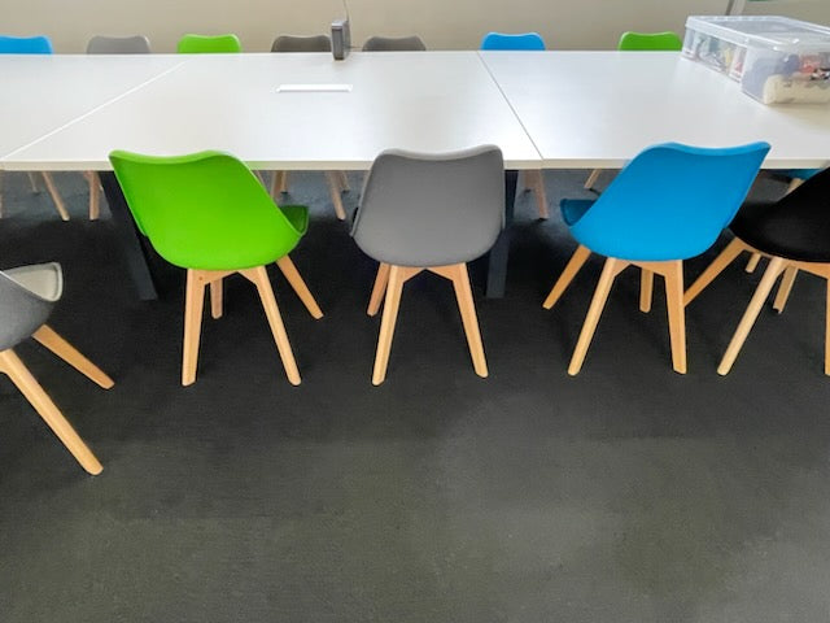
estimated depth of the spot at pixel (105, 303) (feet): 8.5
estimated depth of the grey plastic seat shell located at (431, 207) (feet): 5.8
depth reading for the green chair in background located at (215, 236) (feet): 6.0
